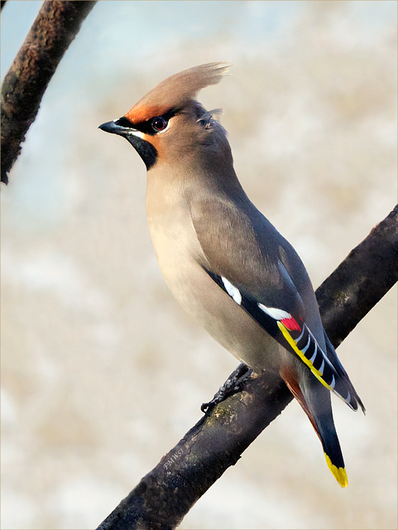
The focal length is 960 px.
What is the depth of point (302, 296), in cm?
39.2
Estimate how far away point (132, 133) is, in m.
0.382
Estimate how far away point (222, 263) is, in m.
0.384
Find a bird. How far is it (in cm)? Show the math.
Pixel: (232, 251)
Edges: (149, 92), (344, 486)
Size in the image = sqrt((344 - 149)**2 + (486 - 92)**2) = 440 px
Real size ~ 17.8 cm
Distance from the camera = focal length * real size / size in the image = 960 * 17.8 / 440 = 38.8 cm
